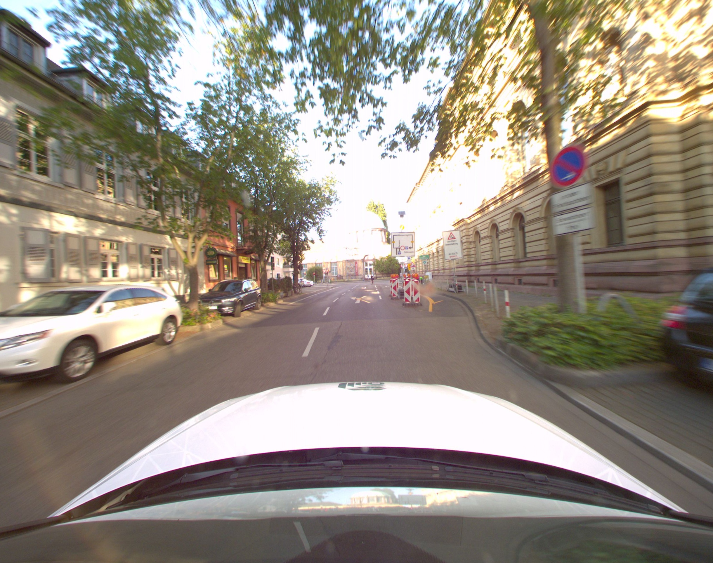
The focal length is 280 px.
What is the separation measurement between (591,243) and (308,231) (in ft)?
74.2

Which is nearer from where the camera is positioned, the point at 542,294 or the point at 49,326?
the point at 49,326

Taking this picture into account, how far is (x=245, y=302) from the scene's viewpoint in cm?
1455

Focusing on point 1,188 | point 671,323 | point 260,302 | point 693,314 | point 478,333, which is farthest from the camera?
point 260,302

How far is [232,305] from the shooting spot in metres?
13.0

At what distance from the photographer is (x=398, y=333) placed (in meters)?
7.21

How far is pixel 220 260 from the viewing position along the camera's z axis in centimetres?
2095

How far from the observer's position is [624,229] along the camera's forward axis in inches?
350

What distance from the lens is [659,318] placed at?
3480 millimetres

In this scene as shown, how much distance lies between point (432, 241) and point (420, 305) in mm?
30902

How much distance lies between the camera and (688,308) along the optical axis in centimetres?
305

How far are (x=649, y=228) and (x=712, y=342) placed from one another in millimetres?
7365

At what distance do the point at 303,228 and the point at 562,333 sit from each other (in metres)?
25.1

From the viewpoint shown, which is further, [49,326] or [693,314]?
[49,326]

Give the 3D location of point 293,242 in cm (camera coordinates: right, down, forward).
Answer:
(-601, -368, 2703)

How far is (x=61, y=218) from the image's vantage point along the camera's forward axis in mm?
10178

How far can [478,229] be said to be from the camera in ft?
69.7

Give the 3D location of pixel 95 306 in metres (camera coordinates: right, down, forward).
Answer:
(-5.30, 0.50, 5.78)

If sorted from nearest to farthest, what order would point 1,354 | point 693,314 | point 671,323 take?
point 693,314 < point 671,323 < point 1,354

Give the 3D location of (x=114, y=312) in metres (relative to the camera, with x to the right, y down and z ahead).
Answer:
(-5.24, 0.66, 6.17)

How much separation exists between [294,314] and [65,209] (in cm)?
910

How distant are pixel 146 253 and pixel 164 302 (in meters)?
7.96

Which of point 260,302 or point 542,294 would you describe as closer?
point 542,294
